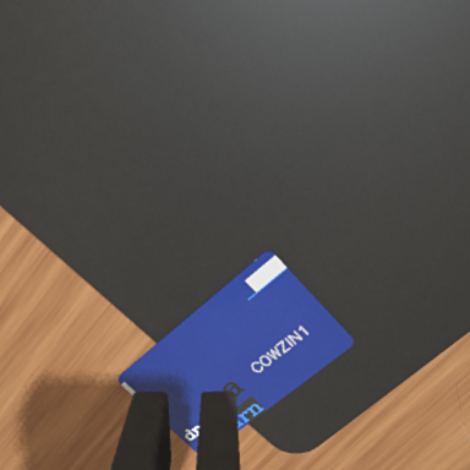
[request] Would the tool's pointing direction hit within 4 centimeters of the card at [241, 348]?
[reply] Yep.
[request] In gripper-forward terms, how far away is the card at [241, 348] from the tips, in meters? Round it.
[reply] About 0.06 meters along the axis.
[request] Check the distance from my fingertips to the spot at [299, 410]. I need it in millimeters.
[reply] 86 millimeters away.
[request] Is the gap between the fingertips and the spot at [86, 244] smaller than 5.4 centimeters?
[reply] Nope.
